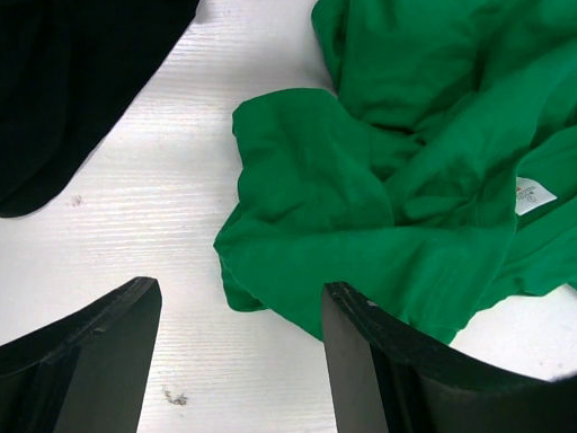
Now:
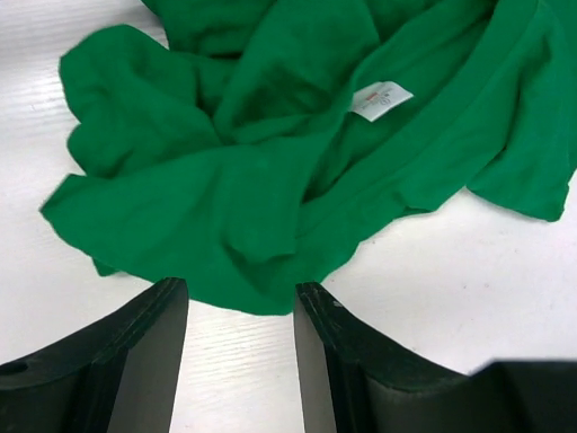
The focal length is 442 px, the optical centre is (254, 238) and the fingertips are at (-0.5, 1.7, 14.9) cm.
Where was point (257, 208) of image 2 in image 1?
[446, 287]
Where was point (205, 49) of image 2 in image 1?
[370, 117]
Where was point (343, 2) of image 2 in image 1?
[525, 113]
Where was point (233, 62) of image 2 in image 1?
[404, 137]
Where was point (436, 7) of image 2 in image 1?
out of view
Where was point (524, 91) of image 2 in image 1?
out of view
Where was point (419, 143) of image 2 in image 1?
[546, 238]
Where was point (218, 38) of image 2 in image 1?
[386, 111]
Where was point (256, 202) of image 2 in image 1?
[447, 281]
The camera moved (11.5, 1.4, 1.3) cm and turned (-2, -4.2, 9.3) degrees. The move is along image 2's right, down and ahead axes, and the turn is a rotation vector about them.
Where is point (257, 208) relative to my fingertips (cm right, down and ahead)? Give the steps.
Match in image 1: (446, 287)
Lens distortion: small
With the camera's turn undone = (446, 287) rotated by (2, 4.2, -9.3) degrees = (490, 238)
Disparity in x = 490 - 257 = 233 px
Pixels from centre = 490 - 254 = 236 px
Depth = (focal length * move right - pixels from centre * move ahead) / disparity = (442 * 11.5 - 236 * 1.3) / 233 = (5083 - 306.8) / 233 = 4776.2 / 233 = 20.5 cm
Right of the camera = (x - centre x) * depth / focal length = (257 - 254) * 20.5 / 442 = 0.1 cm
Down from the camera = (y - centre y) * depth / focal length = (208 - 238) * 20.5 / 442 = -1.4 cm
From the fingertips = (right, down, depth) - fingertips = (0.1, -1.4, 20.5) - (-0.5, 1.7, 14.9) = (0.6, -3.1, 5.6) cm
Between the fingers? no
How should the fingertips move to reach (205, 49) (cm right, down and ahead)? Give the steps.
Match in image 1: (370, 117)
Lens distortion: small
With the camera's turn undone = (370, 117) rotated by (2, 4.2, -9.3) degrees = (383, 77)
Disparity in x = 383 - 205 = 178 px
Pixels from centre = 383 - 254 = 129 px
Depth = (focal length * move right - pixels from centre * move ahead) / disparity = (442 * 11.5 - 129 * 1.3) / 178 = (5083 - 167.7) / 178 = 4915.3 / 178 = 27.6 cm
Right of the camera = (x - centre x) * depth / focal length = (205 - 254) * 27.6 / 442 = -3.1 cm
Down from the camera = (y - centre y) * depth / focal length = (49 - 238) * 27.6 / 442 = -11.8 cm
From the fingertips = (right, down, depth) - fingertips = (-3.1, -11.8, 27.6) - (-0.5, 1.7, 14.9) = (-2.6, -13.5, 12.7) cm
Between the fingers? no
